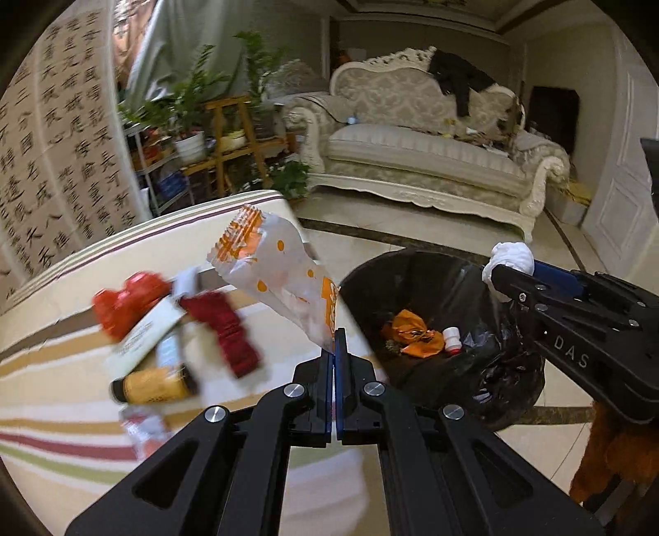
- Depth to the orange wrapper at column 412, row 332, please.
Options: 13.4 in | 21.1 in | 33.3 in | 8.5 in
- 13.4 in
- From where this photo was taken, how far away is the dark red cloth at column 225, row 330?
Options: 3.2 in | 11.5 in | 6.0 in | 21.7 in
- 6.0 in
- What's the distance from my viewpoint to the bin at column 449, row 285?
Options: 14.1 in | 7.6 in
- 14.1 in
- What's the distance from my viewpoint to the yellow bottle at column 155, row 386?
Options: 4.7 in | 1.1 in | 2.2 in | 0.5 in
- 4.7 in
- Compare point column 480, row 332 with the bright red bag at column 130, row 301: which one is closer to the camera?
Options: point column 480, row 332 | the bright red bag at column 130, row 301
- the bright red bag at column 130, row 301
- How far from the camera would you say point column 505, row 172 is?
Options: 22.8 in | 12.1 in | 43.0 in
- 43.0 in
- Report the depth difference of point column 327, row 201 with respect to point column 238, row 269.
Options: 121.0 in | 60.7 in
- 60.7 in
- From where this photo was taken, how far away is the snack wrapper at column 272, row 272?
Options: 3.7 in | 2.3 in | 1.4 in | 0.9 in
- 3.7 in
